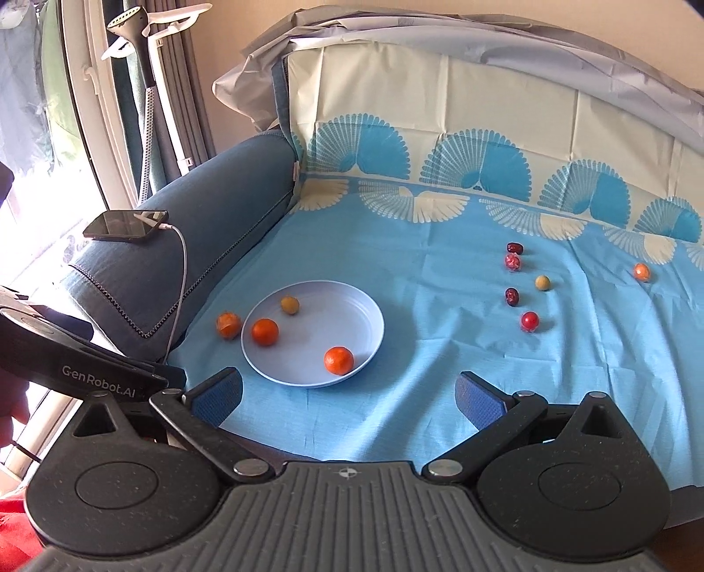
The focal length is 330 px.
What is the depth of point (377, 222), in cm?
68.9
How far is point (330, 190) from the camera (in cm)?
80.2
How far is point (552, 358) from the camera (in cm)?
38.9
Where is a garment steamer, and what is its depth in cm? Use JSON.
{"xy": [145, 79], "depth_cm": 62.4}
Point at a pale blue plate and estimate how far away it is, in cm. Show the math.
Location: (352, 304)
Edge pixels: (241, 334), (383, 334)
Span in the image = 383 - 241 = 142 px
Physical span ≈ 19.5 cm
Distance from the camera = focal length * physical span / span in the image = 330 * 19.5 / 142 = 45.3 cm
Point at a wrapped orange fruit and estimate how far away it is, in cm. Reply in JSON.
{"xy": [228, 324], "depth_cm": 44.8}
